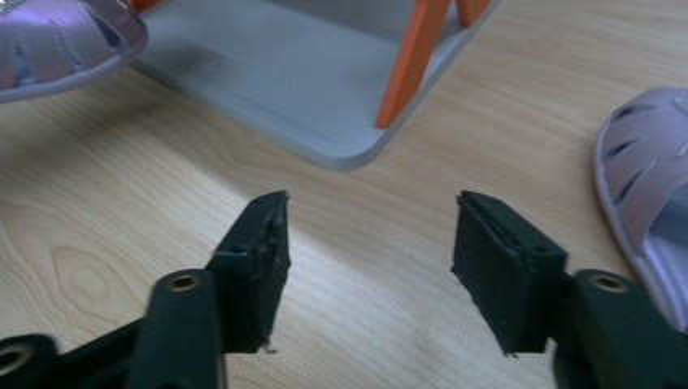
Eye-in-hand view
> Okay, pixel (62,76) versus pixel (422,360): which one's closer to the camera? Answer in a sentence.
For pixel (62,76) versus pixel (422,360), closer to the camera is pixel (422,360).
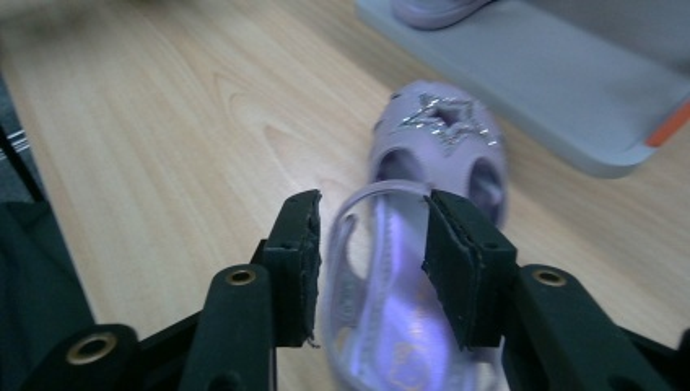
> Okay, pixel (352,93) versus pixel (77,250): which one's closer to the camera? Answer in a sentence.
For pixel (352,93) versus pixel (77,250), closer to the camera is pixel (77,250).
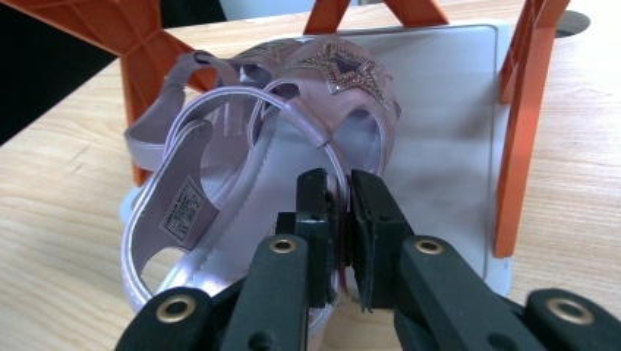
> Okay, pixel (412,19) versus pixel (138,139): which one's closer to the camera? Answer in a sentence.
For pixel (412,19) versus pixel (138,139), closer to the camera is pixel (138,139).
